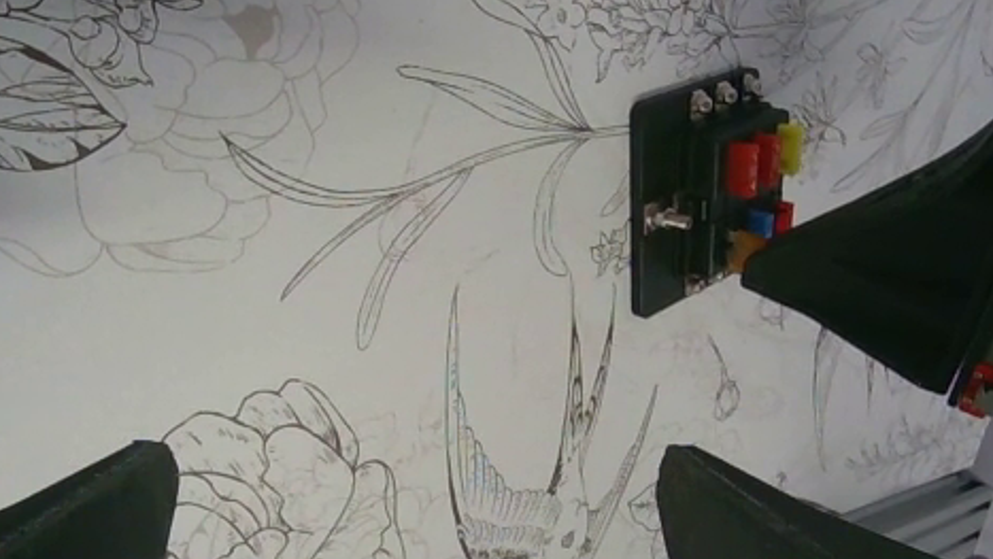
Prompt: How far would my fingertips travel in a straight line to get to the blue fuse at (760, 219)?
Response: 23.0 centimetres

